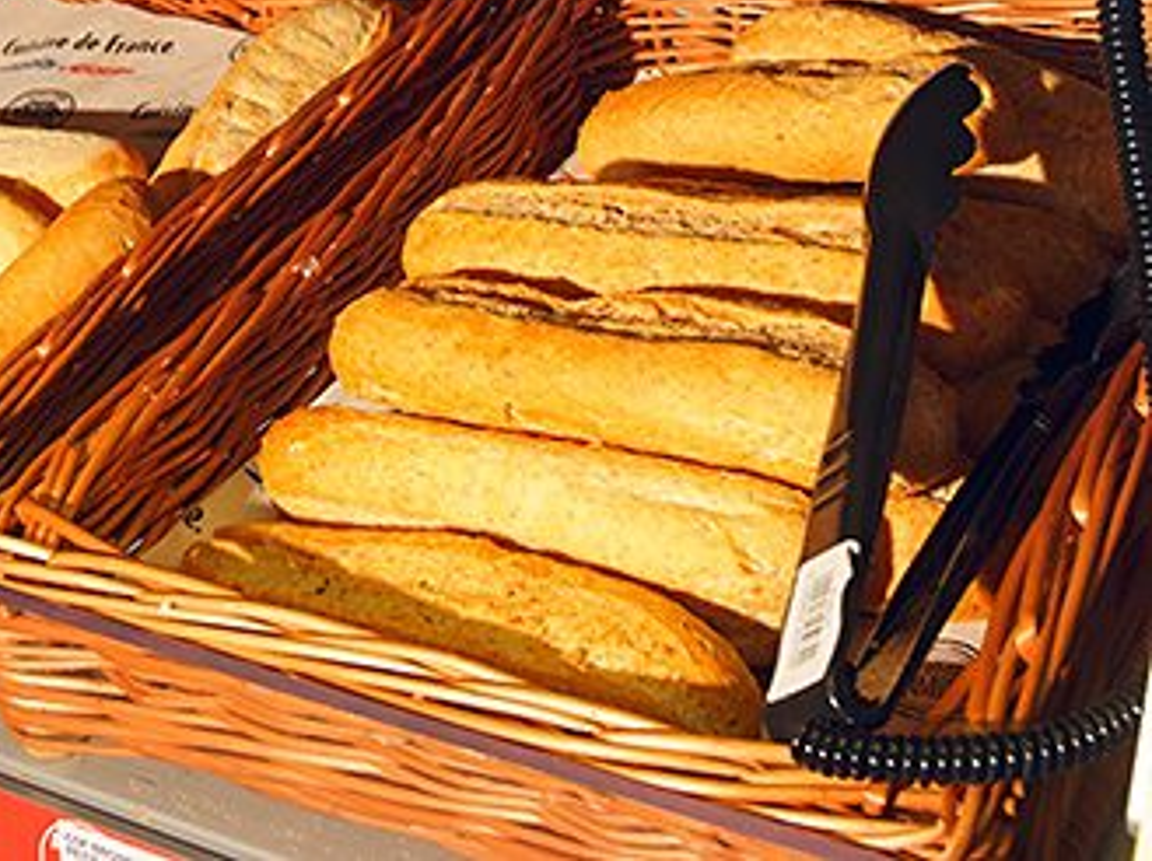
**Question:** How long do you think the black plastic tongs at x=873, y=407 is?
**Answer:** From one end to the other, the black plastic tongs at x=873, y=407 are roughly 8.2 in.

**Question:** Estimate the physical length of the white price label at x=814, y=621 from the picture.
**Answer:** In the real world, the longest dimension of the white price label at x=814, y=621 is about 2.1 in.

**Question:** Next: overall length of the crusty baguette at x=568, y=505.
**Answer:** The longest visible dimension of the crusty baguette at x=568, y=505 is 9.6 in.

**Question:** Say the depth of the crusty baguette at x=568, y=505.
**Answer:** Measured from the camera, the crusty baguette at x=568, y=505 is 49.7 in away.

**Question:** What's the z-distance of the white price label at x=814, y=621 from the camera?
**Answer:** As far as I can tell, the white price label at x=814, y=621 is 39.5 in from the camera.

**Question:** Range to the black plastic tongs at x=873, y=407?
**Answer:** From where the picture was taken, the black plastic tongs at x=873, y=407 are about 39.9 in away.

